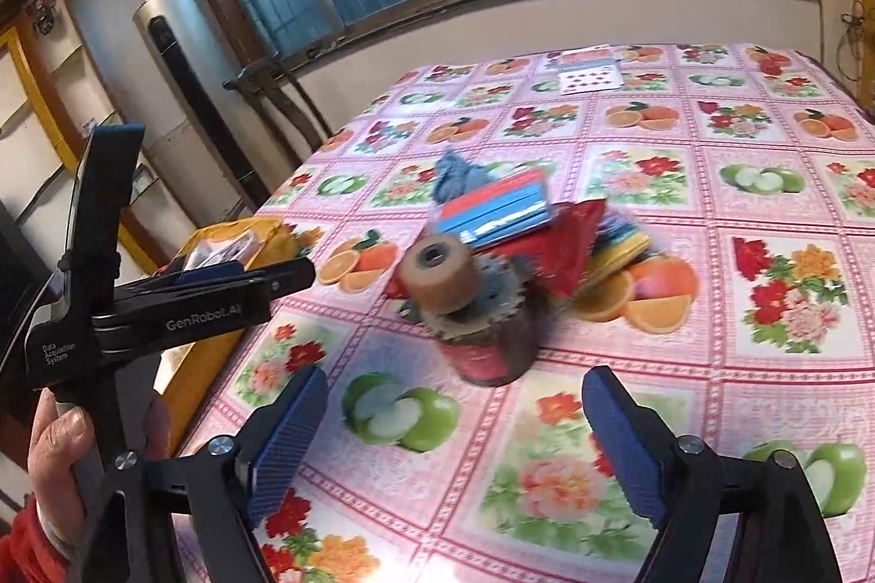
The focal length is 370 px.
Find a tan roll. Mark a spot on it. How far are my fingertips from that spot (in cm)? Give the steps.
Where the fingertips would meet: at (455, 369), depth: about 12.9 cm
Tan roll: at (437, 272), depth: about 15.8 cm
Forward = object depth - fingertip depth = 15.8 - 12.9 = 2.9 cm
Right of the fingertips: about -0.7 cm
Down from the fingertips: about -3.4 cm
Total distance = sqrt(forward^2 + right^2 + down^2) = sqrt(2.9^2 + (-0.7)^2 + (-3.4)^2) = 4.5 cm
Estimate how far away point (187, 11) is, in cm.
123.1
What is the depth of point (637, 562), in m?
0.112
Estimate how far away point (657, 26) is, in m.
0.930
